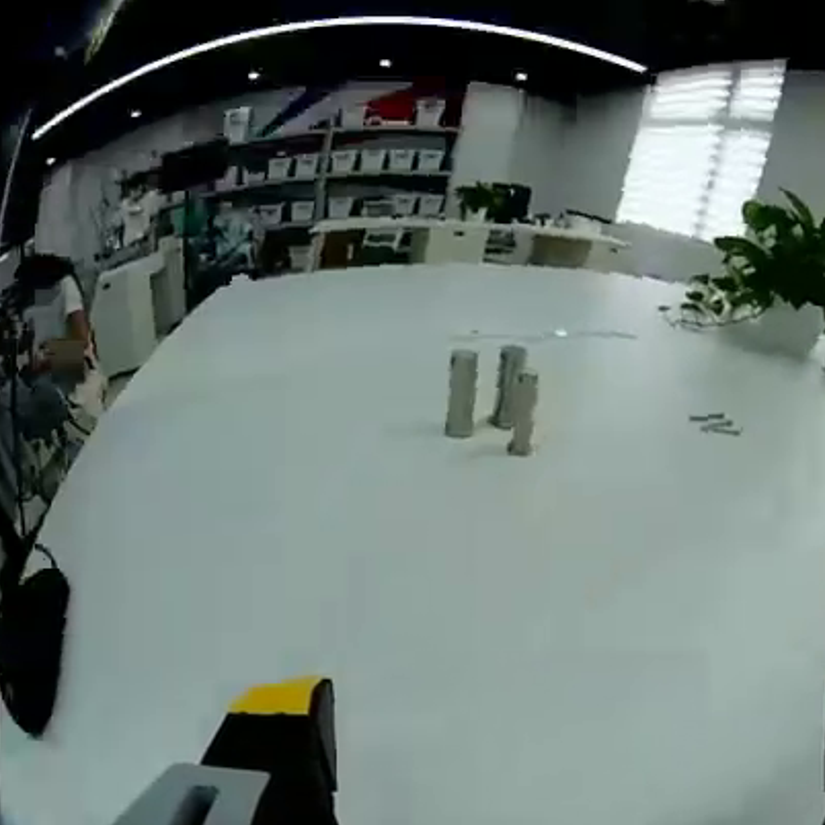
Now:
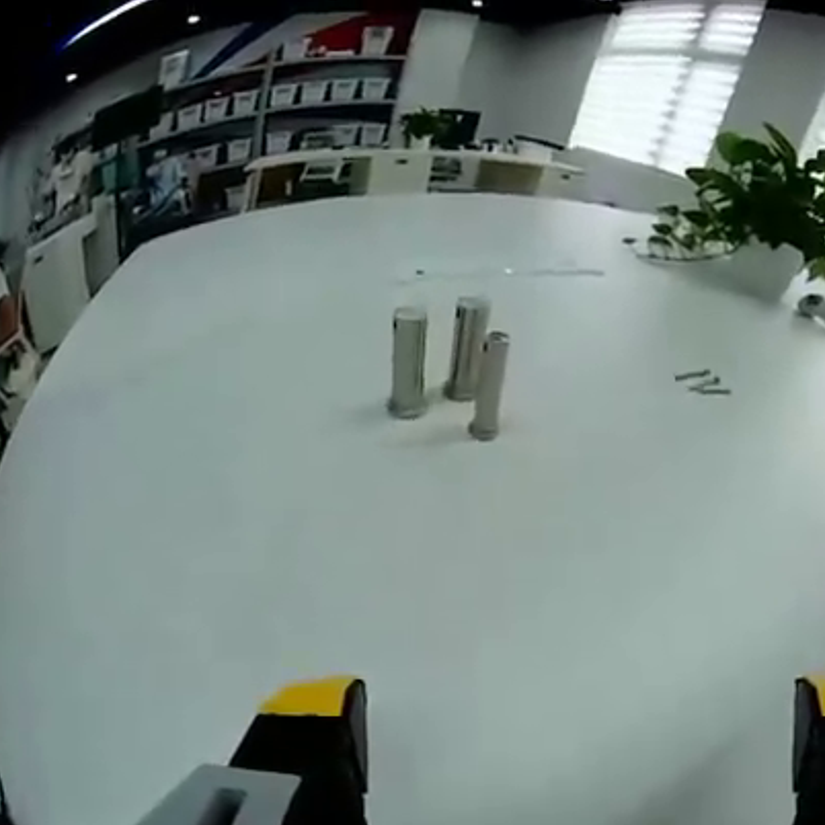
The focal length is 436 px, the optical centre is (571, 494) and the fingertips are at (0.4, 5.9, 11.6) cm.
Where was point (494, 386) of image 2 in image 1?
[526, 413]
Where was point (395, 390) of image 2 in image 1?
[449, 417]
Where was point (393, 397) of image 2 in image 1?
[447, 422]
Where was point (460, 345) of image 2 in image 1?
[503, 383]
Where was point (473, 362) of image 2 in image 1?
[512, 396]
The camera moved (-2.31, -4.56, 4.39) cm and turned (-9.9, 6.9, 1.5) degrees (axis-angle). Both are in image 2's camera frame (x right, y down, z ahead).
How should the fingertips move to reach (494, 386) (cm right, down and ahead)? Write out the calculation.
In image 1: (526, 413)
Lens distortion: small
Corrected for the turn = (526, 413) rotated by (9.9, -6.9, -1.5) degrees = (465, 331)
Parallax in y = 331 − 386 = -55 px
Pixels from centre = 331 − 494 = -163 px
Depth = (focal length × move down − pixels from centre × move ahead) / parallax = (436 × (-4.56) − (-163) × 4.39) / (-55) = (-1988.16 − (-715.57)) / (-55) = -1272.59 / (-55) = 23.1 cm
Right of the camera ≈ -4.2 cm
Down from the camera ≈ -6.0 cm
From the fingertips = (right, down, depth) − fingertips = (-4.2, -6.0, 23.1) − (0.4, 5.9, 11.6) = (-4.6, -11.9, 11.5) cm
Is that point where the fingertips would close? no
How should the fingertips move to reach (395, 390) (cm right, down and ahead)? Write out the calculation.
In image 1: (449, 417)
Lens distortion: small
Corrected for the turn = (449, 417) rotated by (9.9, -6.9, -1.5) degrees = (379, 335)
Parallax in y = 335 − 390 = -55 px
Pixels from centre = 335 − 494 = -159 px
Depth = (focal length × move down − pixels from centre × move ahead) / parallax = (436 × (-4.56) − (-159) × 4.39) / (-55) = (-1988.16 − (-698.01)) / (-55) = -1290.15 / (-55) = 23.5 cm
Right of the camera ≈ -10.4 cm
Down from the camera ≈ -6.1 cm
From the fingertips = (right, down, depth) − fingertips = (-10.4, -6.1, 23.5) − (0.4, 5.9, 11.6) = (-10.8, -12.0, 11.9) cm
Is that point where the fingertips would close? no
